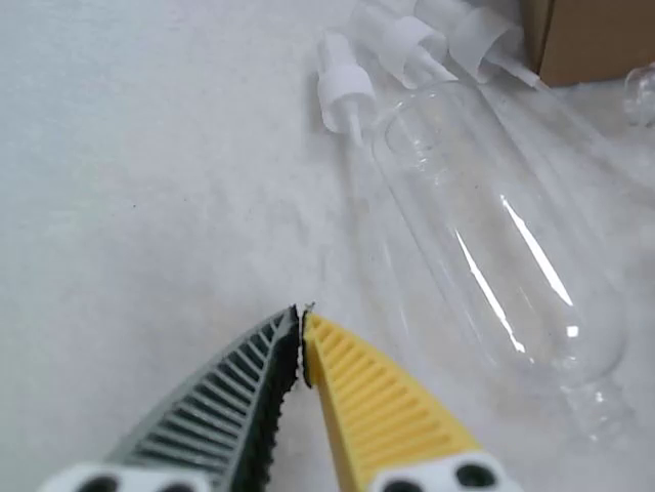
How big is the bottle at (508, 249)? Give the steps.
Real span ≈ 13.8 cm
Opposite edges: (421, 91), (609, 431)
Span in pixels = sqrt((609 - 421)^2 + (431 - 91)^2) = 389 px
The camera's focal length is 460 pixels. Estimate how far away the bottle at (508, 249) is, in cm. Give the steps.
Depth = focal length * real span / span in pixels = 460 * 13.8 / 389 = 16.3 cm
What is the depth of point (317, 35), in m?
0.225
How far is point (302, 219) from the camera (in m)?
0.190
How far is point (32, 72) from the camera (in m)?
0.291
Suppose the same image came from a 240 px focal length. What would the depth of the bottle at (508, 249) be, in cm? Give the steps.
Depth = focal length * real span / span in pixels = 240 * 13.8 / 389 = 8.5 cm
